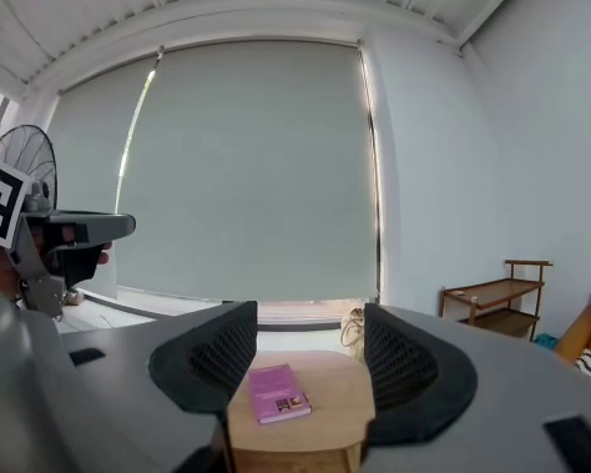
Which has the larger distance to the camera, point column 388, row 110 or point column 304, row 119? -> point column 304, row 119
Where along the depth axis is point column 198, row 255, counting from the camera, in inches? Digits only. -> 42.4
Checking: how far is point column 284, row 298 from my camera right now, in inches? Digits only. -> 43.0
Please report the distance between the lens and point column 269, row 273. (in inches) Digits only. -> 42.9
